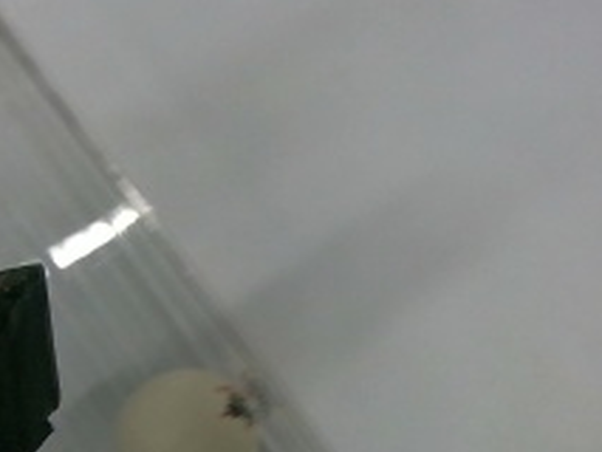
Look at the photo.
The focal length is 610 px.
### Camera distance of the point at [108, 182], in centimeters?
It's 21.2 cm away.

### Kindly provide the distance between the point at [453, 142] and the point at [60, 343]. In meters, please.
It's about 0.156 m.

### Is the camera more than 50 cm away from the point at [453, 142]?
Nope.

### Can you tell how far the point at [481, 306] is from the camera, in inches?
Roughly 8.5 in.

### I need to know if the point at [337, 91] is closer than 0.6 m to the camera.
Yep.

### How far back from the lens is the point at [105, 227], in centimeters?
Roughly 20.7 cm.

